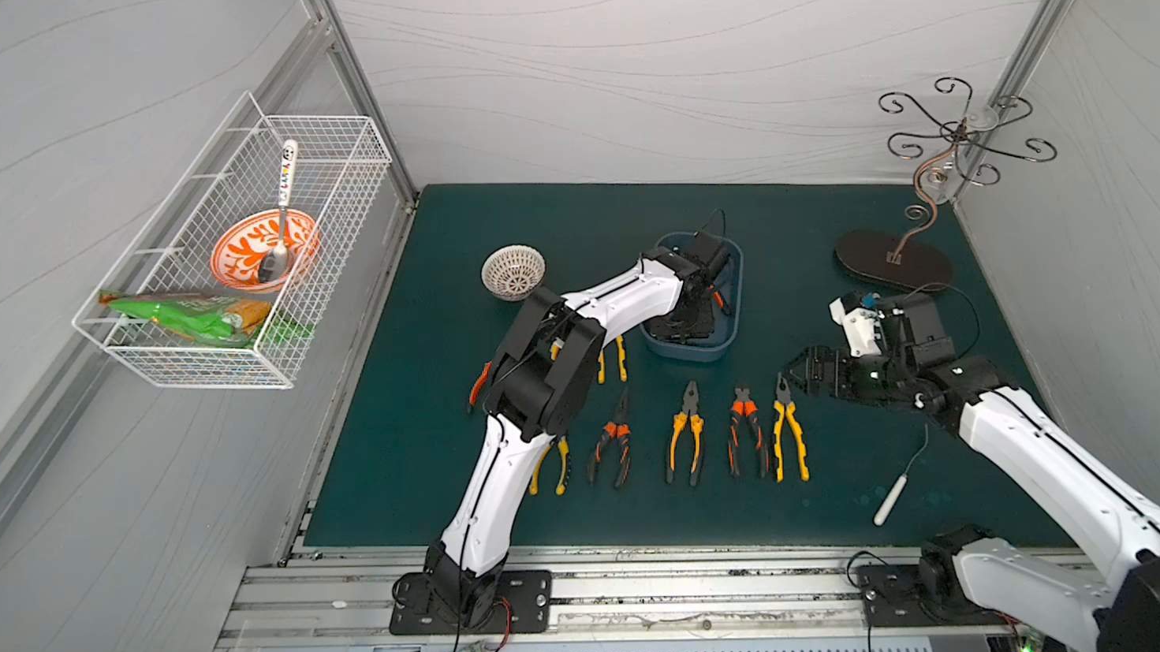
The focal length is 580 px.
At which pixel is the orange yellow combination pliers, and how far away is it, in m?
(690, 412), 0.909 m
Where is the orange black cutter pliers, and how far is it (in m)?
(744, 407), 0.912 m
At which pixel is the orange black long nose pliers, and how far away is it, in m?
(612, 430), 0.885 m
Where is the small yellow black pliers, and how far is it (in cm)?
(784, 407), 91.4 cm
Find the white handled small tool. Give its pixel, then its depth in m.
(901, 481), 0.840 m
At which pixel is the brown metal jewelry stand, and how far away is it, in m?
(869, 255), 1.110 m
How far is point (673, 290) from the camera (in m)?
0.728
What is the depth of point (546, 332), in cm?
63.0
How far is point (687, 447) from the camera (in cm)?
87.5
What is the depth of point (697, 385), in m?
0.941
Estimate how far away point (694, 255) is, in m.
0.834
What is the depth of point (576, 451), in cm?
88.0
